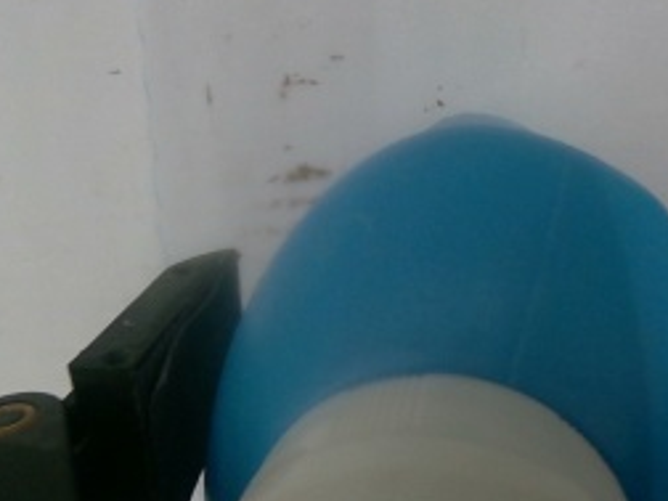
> Tell me the distance from the camera to the spot at pixel (324, 9).
It's about 20.9 cm away.
> Which one is closer to the lens, the spot at pixel (557, 46) or the spot at pixel (25, 123), in this image?
I'd say the spot at pixel (557, 46).
> How far into the scene is the spot at pixel (43, 72), counting from the camera?
The depth is 23.8 cm.
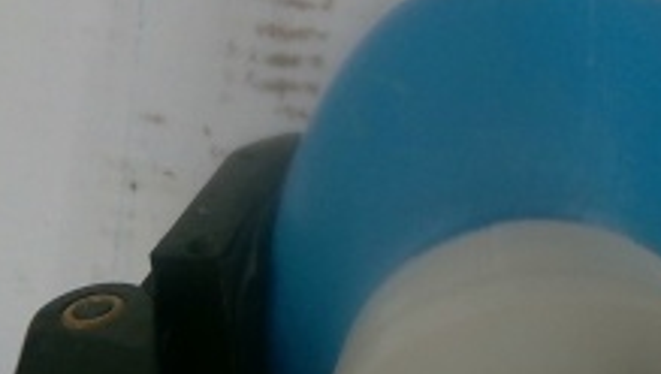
> Tell me the distance from the camera to the spot at pixel (10, 28).
It's about 28.6 cm away.
> Which one is closer to the lens, the spot at pixel (164, 266) or the spot at pixel (10, 152), in this image?
I'd say the spot at pixel (164, 266).
> How far into the scene is the spot at pixel (146, 61), counting from the camera?
The depth is 28.1 cm.
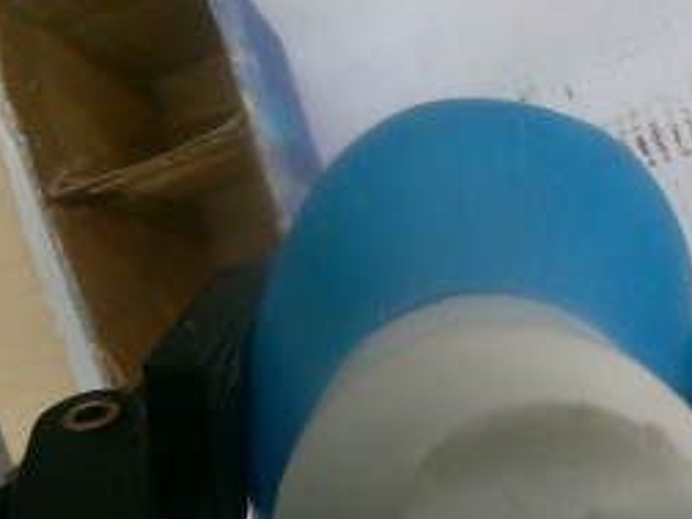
> Tell me the distance from the camera to the spot at pixel (86, 210).
It's about 29.6 cm away.
> Which one is closer to the lens, the spot at pixel (270, 166) or the spot at pixel (621, 133), in this image?
I'd say the spot at pixel (270, 166).
> How far into the scene is the spot at pixel (556, 56), counting from the camera?
The depth is 39.6 cm.
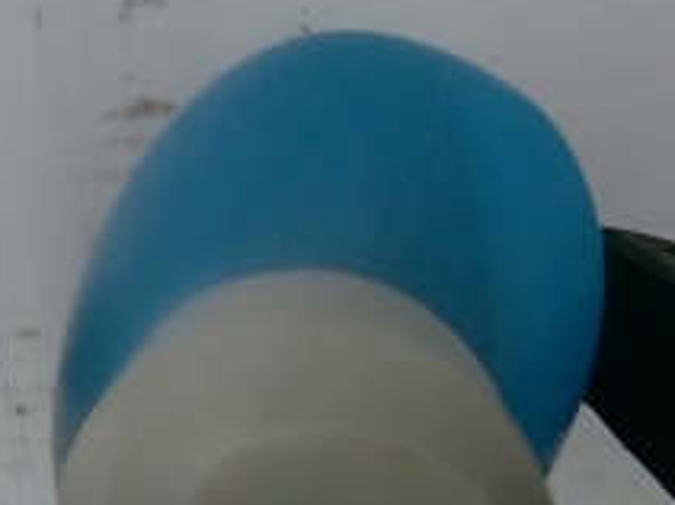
> Tell me the distance from the camera to the spot at pixel (14, 49).
It's about 21.5 cm away.
> How far into the scene is the spot at pixel (407, 1), counting from the camera?
The depth is 21.6 cm.
